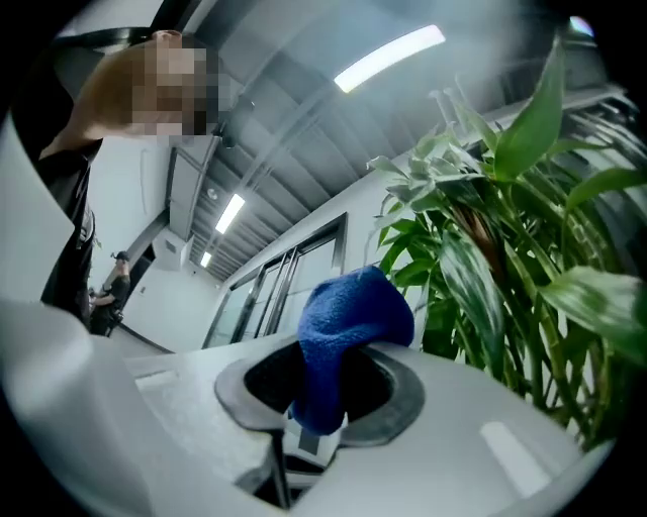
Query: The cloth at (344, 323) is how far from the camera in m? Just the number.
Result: 0.08
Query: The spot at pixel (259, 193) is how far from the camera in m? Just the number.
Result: 2.35
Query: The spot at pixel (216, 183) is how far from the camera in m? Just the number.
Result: 2.22
